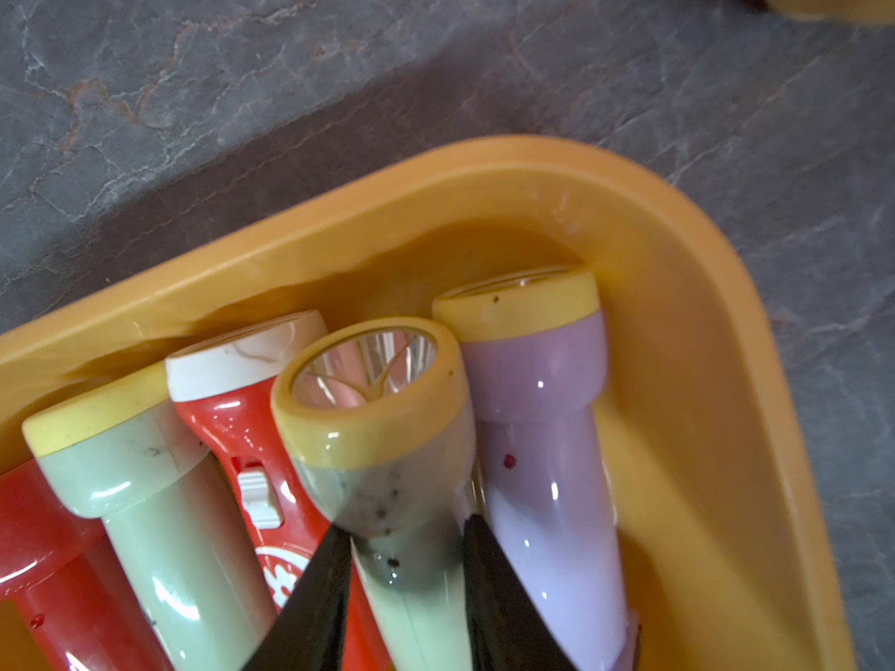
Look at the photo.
The white-headed red flashlight at x=231, y=419 is the target. Which way does the pale green flashlight at x=370, y=419 have to move in the image to reach it, right or left? -> left
Compared with the pale green flashlight at x=370, y=419, is the plain red flashlight at x=17, y=539 farther from the camera or closer to it? -> farther
As seen in this image, should the gripper go up or down to move away from the pale green flashlight at x=370, y=419? -> down
Up or down: where is the plain red flashlight at x=17, y=539 in the image relative to the boxed lilac flashlight at x=538, y=406? -> down
